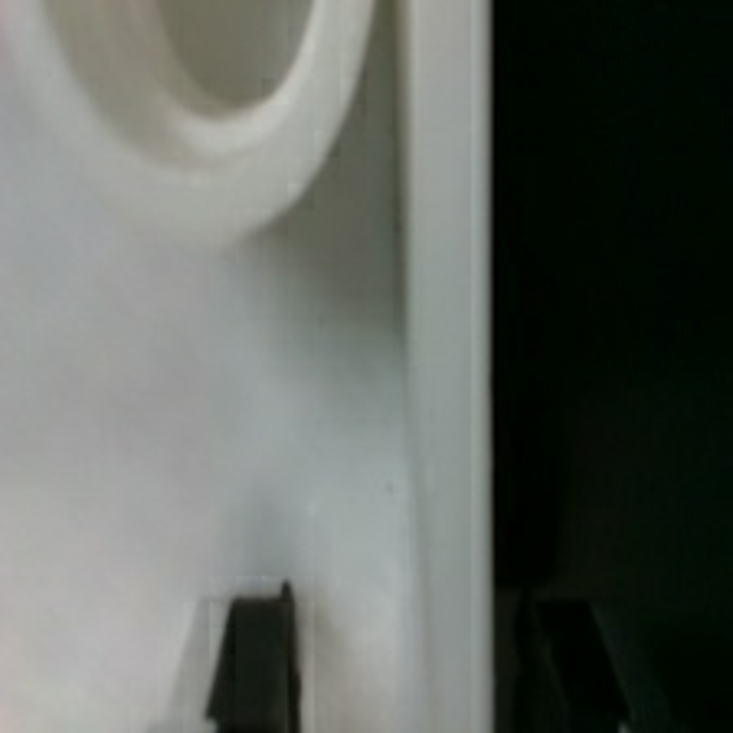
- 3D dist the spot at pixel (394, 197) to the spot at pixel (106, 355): 4.6 centimetres
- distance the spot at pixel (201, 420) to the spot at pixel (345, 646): 3.3 centimetres
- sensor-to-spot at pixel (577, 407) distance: 8.7 centimetres
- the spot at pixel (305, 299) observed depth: 7.9 centimetres
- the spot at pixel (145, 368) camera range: 8.0 centimetres
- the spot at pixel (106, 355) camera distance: 7.9 centimetres
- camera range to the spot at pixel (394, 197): 7.7 centimetres
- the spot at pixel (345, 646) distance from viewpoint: 9.0 centimetres
